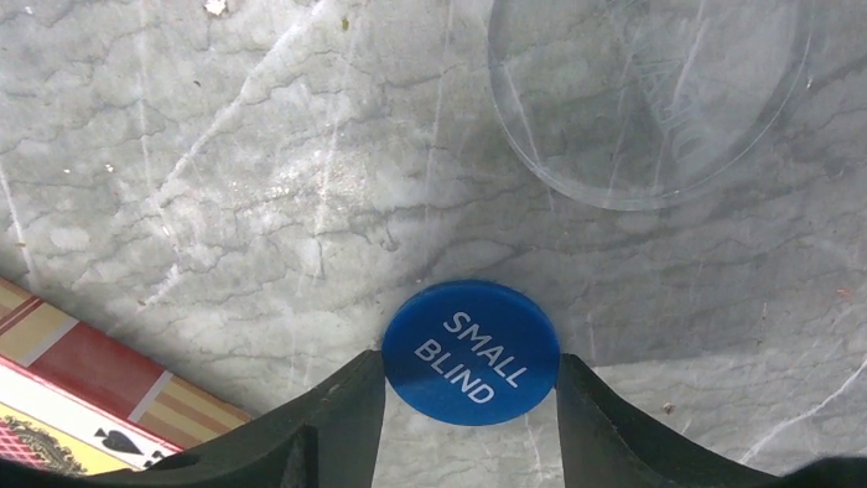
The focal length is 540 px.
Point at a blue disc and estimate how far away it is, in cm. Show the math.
Pixel: (471, 349)
Edges: (383, 353), (559, 353)
Size in the image = 559 - 383 = 176 px
Real size: about 4.8 cm
Distance from the camera = focal length * real size / size in the image = 540 * 4.8 / 176 = 14.7 cm
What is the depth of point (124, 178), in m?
0.126
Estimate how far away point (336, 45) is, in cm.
10.9
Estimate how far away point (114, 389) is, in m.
0.145
